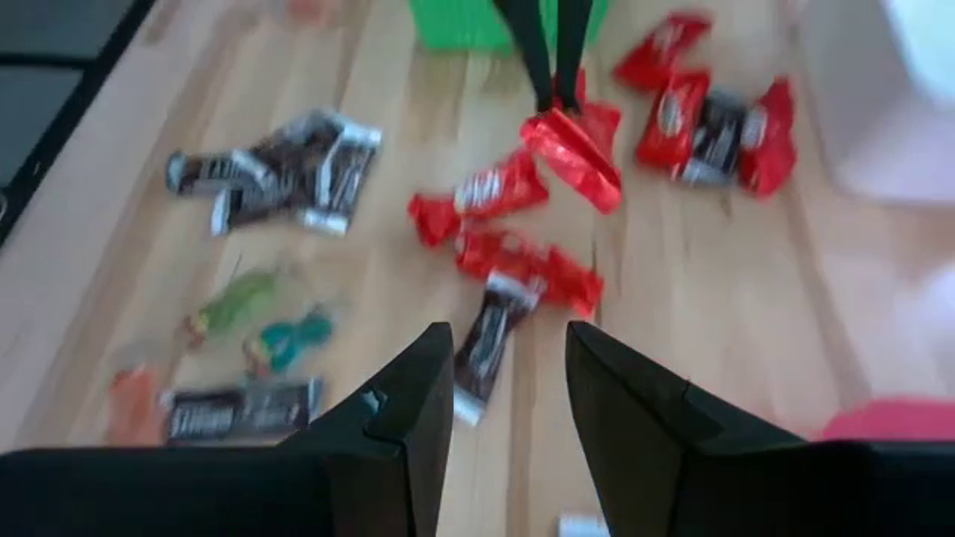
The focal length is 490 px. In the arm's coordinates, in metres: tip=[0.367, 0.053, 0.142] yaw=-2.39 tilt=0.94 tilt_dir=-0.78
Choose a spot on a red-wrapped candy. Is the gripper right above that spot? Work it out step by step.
Red-wrapped candy: pixel (505, 188)
Going straight down, the gripper lands at: (510, 467)
Error right in the image: about 0.002 m
Error up in the image: about 0.150 m
Image right, in the arm's axes = (cos(yaw), sin(yaw)) = (cos(-2.39), sin(-2.39)) = (-0.731, -0.683)
Image up, in the arm's axes = (-sin(yaw), cos(yaw)) = (0.683, -0.731)
Move = error right * image right + error up * image up = 0.002 * (-0.731, -0.683) + 0.150 * (0.683, -0.731) = (0.101, -0.111) m
New position = tip + move = (0.367, 0.053) + (0.101, -0.111) = (0.468, -0.058) m
Length of the move = sqrt(0.101^2 + (-0.111)^2) = 0.150 m
Lined up (within 0.02 m)? 0.150 >= 0.02, so no
